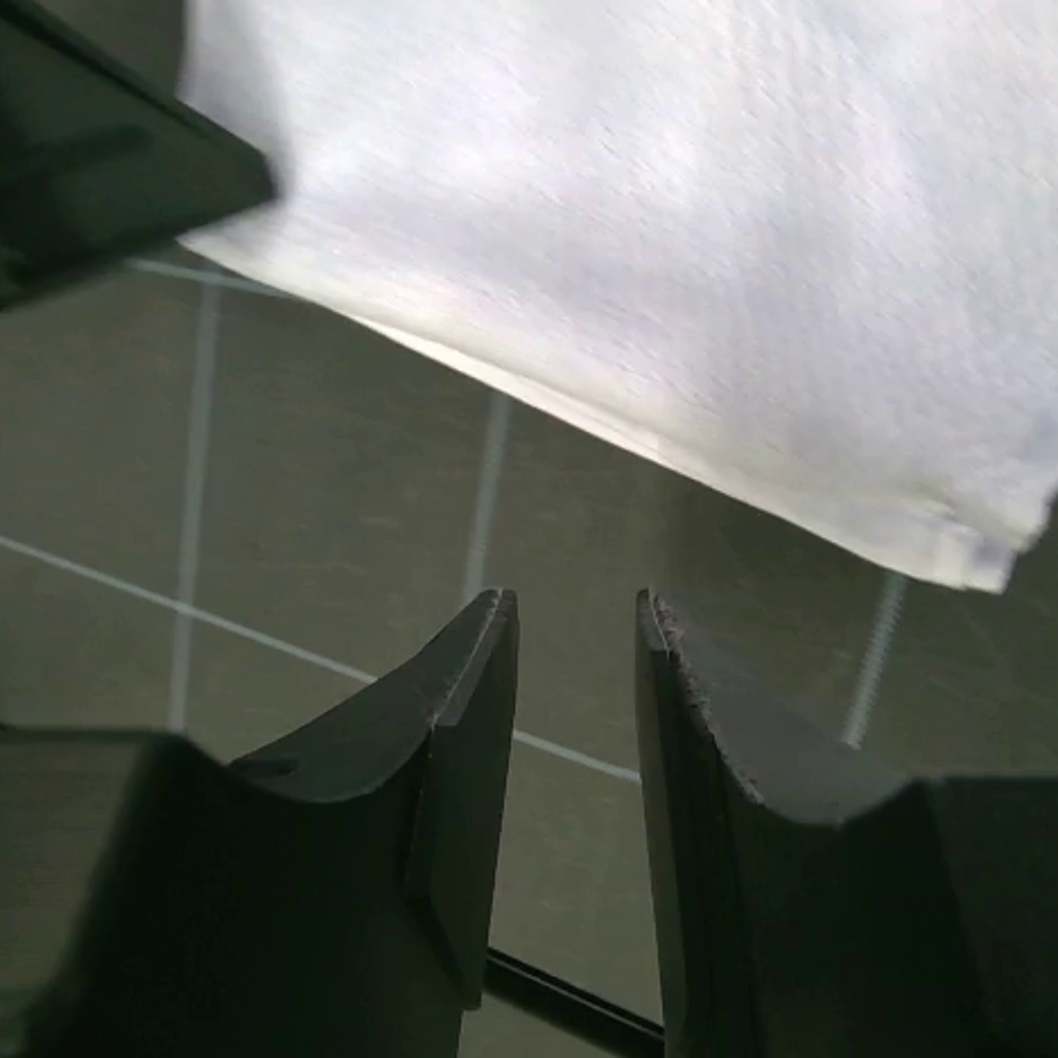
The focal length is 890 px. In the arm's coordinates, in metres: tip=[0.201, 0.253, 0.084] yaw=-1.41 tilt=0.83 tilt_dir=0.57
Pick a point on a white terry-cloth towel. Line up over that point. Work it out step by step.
White terry-cloth towel: pixel (839, 243)
Going straight down, the gripper lands at: (703, 548)
Error right in the picture ≈ 0.031 m
Error up in the picture ≈ 0.072 m
Picture right, in the arm's axes = (cos(yaw), sin(yaw)) = (cos(-1.41), sin(-1.41)) = (0.160, -0.987)
Picture up, in the arm's axes = (-sin(yaw), cos(yaw)) = (0.987, 0.160)
Move = error right * picture right + error up * picture up = 0.031 * (0.160, -0.987) + 0.072 * (0.987, 0.160) = (0.076, -0.019) m
New position = tip + move = (0.201, 0.253) + (0.076, -0.019) = (0.277, 0.234) m
Length of the move = sqrt(0.076^2 + (-0.019)^2) = 0.078 m
Already lined up (within 0.02 m)? 0.078 >= 0.02, so no
